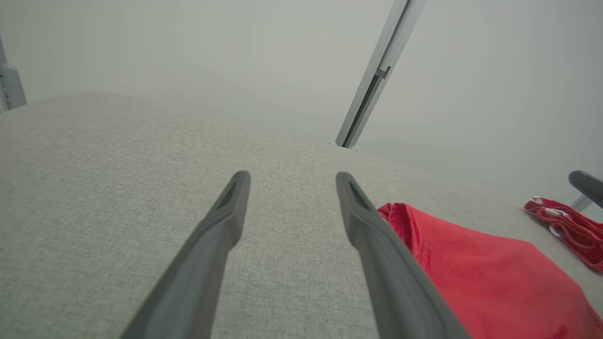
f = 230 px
* **pixel (299, 76)–the garment at (485, 272) distance:** 0.591 m
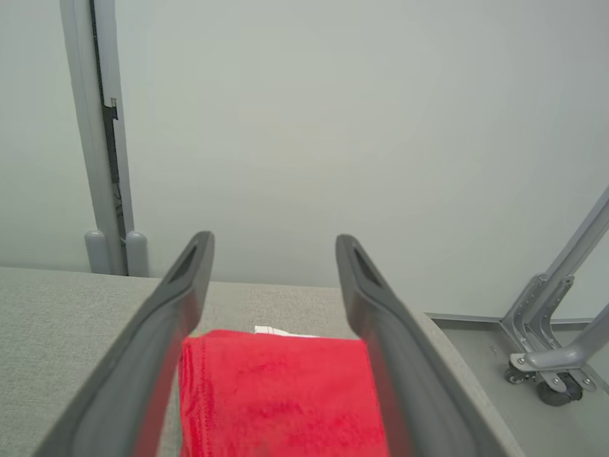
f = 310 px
* **the caster at (558, 374)–the garment at (279, 394) distance:** 0.850 m
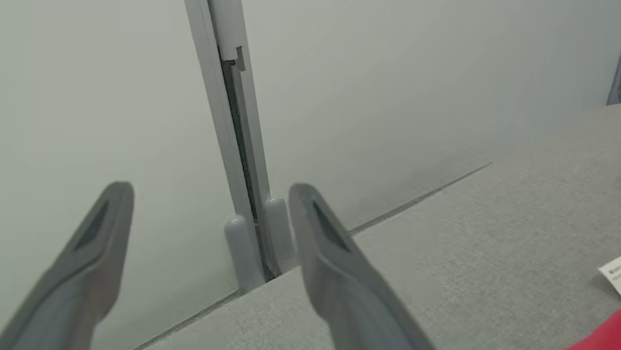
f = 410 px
* **pixel (560, 220)–pixel (244, 272) distance:** 0.465 m
